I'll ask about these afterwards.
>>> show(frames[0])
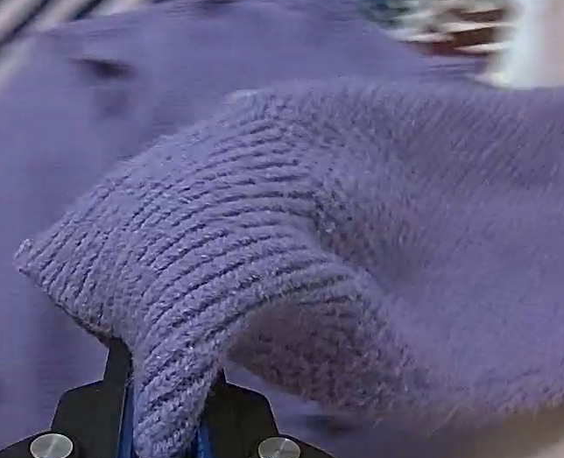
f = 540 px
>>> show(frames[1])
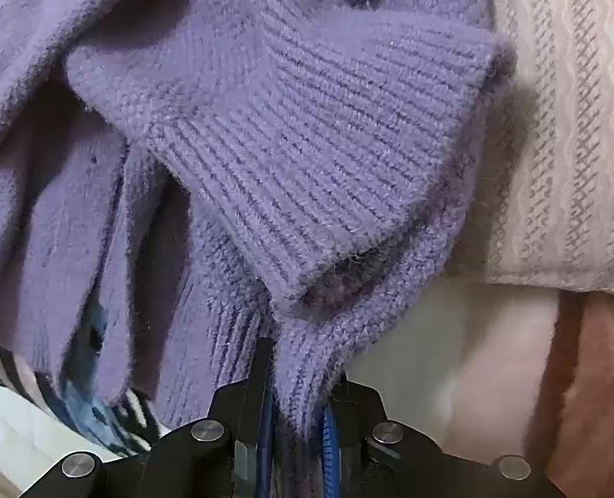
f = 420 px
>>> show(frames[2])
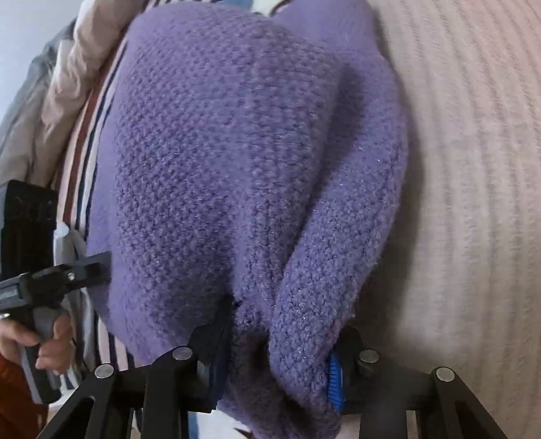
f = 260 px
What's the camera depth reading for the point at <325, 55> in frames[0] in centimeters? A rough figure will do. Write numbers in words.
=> Forty centimetres.
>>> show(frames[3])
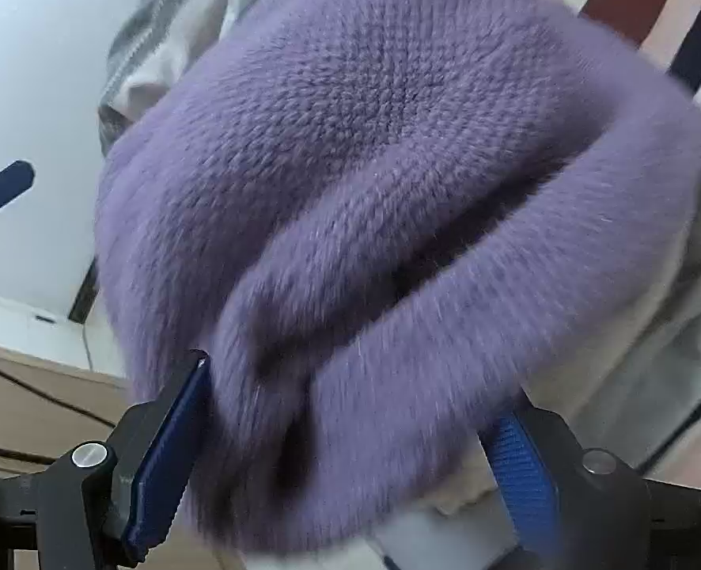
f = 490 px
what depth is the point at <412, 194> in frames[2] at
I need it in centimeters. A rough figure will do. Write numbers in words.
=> Eleven centimetres.
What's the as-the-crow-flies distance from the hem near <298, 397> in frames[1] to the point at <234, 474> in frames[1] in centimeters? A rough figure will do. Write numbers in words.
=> Three centimetres.
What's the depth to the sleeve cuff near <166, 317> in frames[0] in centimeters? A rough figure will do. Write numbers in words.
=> Nine centimetres.
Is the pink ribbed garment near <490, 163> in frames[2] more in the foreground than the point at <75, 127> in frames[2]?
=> Yes.
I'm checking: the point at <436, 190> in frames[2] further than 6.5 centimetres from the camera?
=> Yes.
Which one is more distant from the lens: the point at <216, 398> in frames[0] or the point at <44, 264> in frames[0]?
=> The point at <44, 264> in frames[0].
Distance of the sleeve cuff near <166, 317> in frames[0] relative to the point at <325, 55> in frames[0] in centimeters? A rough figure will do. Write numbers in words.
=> Thirty-five centimetres.
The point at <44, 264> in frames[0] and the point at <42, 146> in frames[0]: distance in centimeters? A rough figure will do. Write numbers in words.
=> Twenty-five centimetres.
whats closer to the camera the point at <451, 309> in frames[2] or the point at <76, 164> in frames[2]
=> The point at <451, 309> in frames[2].
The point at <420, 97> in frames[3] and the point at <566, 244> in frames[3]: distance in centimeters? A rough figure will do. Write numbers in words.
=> Four centimetres.
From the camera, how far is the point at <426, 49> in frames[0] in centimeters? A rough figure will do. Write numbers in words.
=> Forty-three centimetres.
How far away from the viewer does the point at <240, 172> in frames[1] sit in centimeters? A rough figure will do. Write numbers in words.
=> Eleven centimetres.
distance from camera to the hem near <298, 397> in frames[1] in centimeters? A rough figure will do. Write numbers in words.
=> Nine centimetres.
